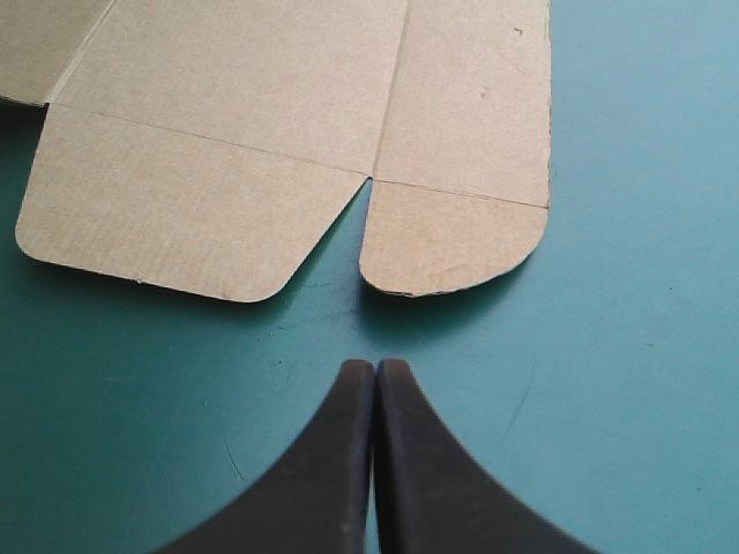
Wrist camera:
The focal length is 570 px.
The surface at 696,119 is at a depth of 35.8 cm.
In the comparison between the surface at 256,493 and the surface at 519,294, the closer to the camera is the surface at 256,493.
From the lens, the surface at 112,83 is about 34.4 cm away.
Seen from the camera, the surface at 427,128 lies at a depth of 33.9 cm.
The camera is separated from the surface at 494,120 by 34.6 cm.
